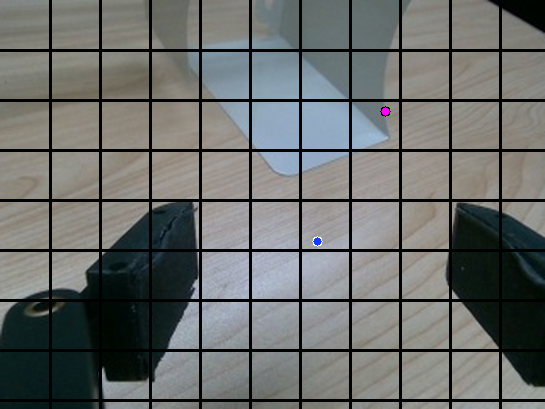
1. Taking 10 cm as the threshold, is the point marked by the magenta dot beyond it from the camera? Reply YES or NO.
YES
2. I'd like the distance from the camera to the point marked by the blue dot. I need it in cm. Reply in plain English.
Relative to the camera, the point marked by the blue dot sits at a depth of 17.9 cm.
